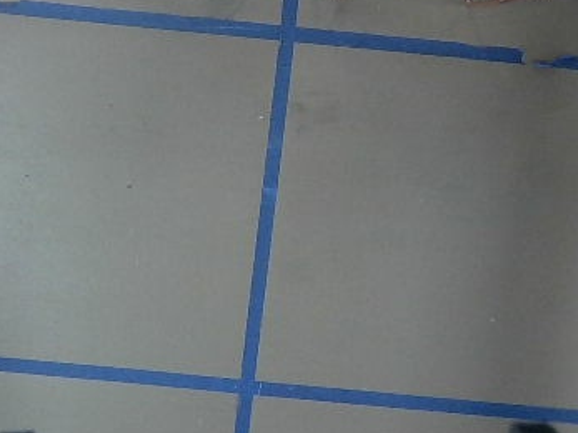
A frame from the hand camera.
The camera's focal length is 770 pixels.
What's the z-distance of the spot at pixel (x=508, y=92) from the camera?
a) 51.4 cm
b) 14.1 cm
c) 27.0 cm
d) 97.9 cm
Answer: a
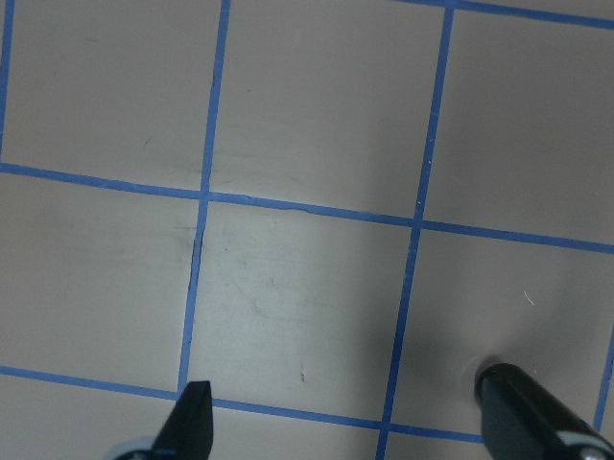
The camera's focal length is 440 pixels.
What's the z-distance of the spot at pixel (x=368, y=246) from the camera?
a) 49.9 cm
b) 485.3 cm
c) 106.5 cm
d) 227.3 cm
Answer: a
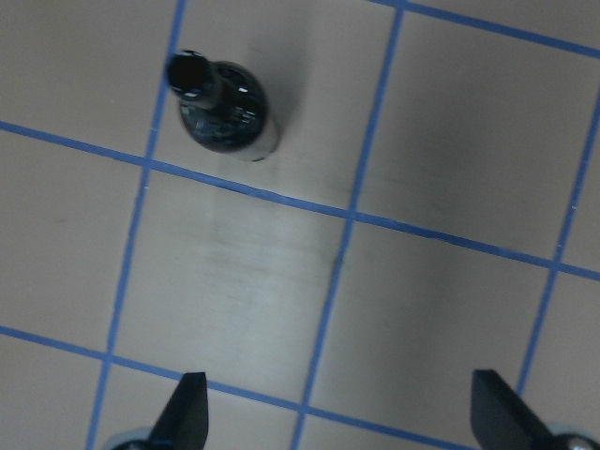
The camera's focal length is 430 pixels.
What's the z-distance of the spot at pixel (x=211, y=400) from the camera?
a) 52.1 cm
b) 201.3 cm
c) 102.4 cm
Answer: a
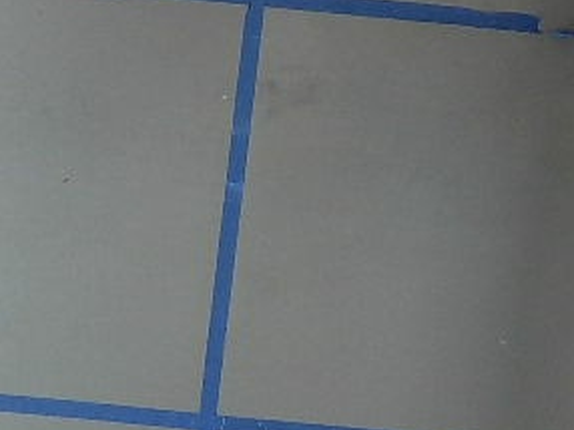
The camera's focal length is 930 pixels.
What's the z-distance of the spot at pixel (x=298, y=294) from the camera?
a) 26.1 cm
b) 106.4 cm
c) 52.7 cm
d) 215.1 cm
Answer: c
